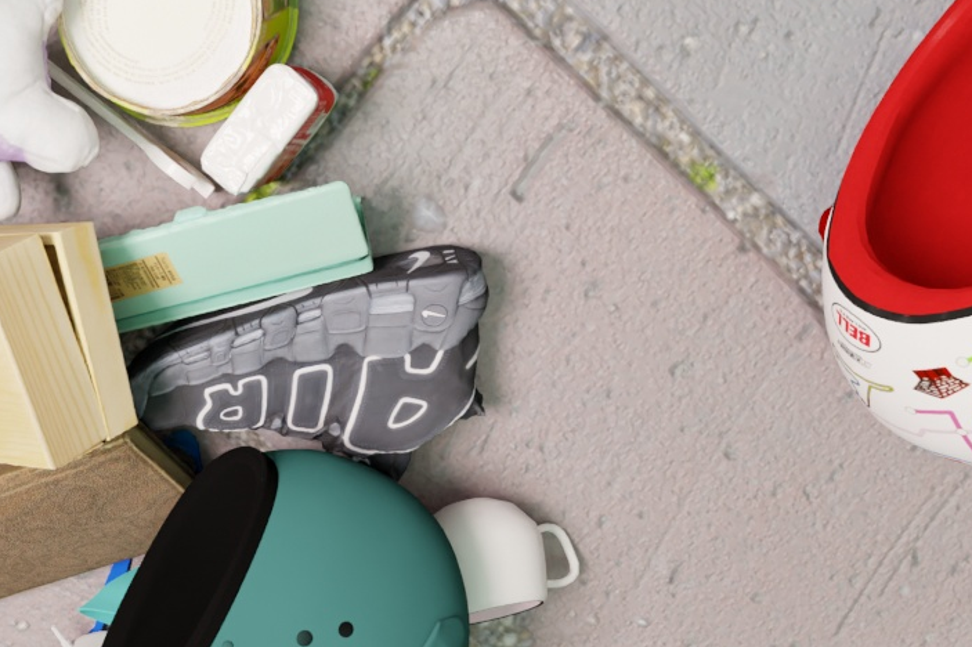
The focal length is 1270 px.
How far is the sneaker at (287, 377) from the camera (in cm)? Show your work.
Edge pixels: (136, 411), (487, 293)
Actual size parallel to the image plane ≈ 24.2 cm
Size in pixels = sqrt((487 - 136)^2 + (411 - 293)^2) = 370 px
Distance = focal length * actual size / size in pixels = 1270 * 24.2 / 370 = 83.1 cm
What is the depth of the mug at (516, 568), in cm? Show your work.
Edge pixels: (479, 497), (517, 614)
Actual size parallel to the image plane ≈ 8.4 cm
Size in pixels = sqrt((517 - 479)^2 + (614 - 497)^2) = 123 px
Distance = focal length * actual size / size in pixels = 1270 * 8.4 / 123 = 86.7 cm
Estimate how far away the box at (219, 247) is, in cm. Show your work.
Edge pixels: (106, 283), (362, 219)
Actual size parallel to the image plane ≈ 16.3 cm
Size in pixels = sqrt((362 - 106)^2 + (283 - 219)^2) = 264 px
Distance = focal length * actual size / size in pixels = 1270 * 16.3 / 264 = 78.4 cm
